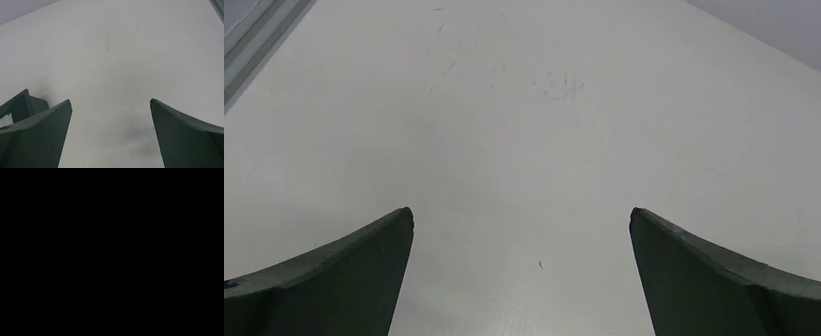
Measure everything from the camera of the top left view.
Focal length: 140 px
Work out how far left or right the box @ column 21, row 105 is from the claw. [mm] Left: 234 mm.
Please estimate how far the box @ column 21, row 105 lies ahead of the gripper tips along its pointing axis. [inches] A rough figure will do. 4 in.
